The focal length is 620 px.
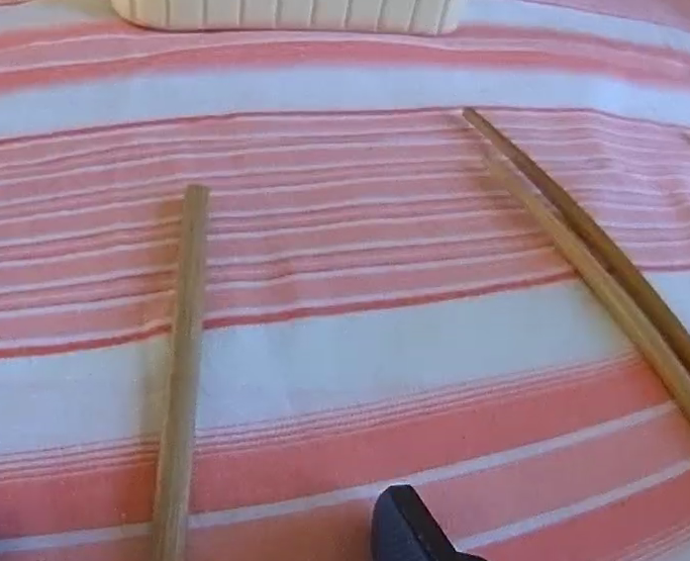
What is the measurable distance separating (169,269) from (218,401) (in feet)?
0.13

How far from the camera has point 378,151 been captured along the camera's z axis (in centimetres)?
19.7

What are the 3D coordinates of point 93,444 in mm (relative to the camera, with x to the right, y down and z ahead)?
(-50, 33, 116)

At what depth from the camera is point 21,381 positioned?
12.1cm

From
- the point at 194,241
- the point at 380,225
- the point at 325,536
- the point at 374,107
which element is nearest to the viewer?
the point at 325,536

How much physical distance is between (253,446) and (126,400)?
29mm

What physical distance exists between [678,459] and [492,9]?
0.24 meters

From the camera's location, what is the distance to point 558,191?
0.651 ft

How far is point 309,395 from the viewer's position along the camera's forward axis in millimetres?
135

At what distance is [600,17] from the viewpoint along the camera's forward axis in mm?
337

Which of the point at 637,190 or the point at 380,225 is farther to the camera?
the point at 637,190

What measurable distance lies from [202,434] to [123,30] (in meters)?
0.17

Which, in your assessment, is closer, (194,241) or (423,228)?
(194,241)

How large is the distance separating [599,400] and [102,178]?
0.15 metres

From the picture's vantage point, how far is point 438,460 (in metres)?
0.13

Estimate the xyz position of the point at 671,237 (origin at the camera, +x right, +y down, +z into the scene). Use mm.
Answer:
(122, -18, 207)

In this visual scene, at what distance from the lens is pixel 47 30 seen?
0.21m

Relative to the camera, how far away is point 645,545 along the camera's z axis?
128 millimetres

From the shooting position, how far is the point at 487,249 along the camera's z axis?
17.9cm

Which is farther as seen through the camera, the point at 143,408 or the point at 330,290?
the point at 330,290

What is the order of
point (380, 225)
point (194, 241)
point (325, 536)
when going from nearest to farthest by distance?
point (325, 536) < point (194, 241) < point (380, 225)

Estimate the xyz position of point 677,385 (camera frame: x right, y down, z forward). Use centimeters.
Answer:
(9.7, 2.7, 15.9)

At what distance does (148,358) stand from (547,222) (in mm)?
128
